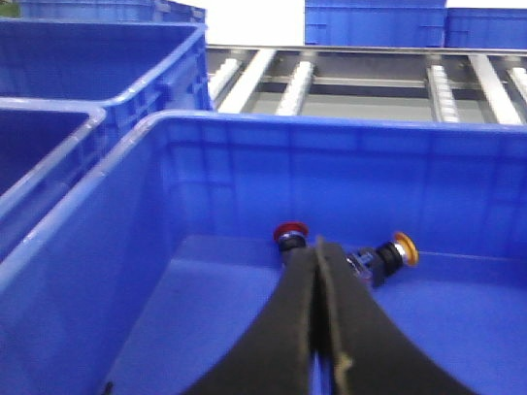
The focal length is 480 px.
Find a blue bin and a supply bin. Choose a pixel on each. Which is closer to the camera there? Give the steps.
Blue bin: pixel (389, 21), depth ≈ 145.1 cm
Supply bin: pixel (33, 183), depth ≈ 38.5 cm
Comparison: 38.5 < 145.1
Closer: supply bin
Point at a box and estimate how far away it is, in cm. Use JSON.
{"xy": [134, 70], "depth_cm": 82.4}
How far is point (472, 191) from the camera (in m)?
0.486
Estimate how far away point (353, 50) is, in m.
1.132
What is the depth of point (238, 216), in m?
0.539
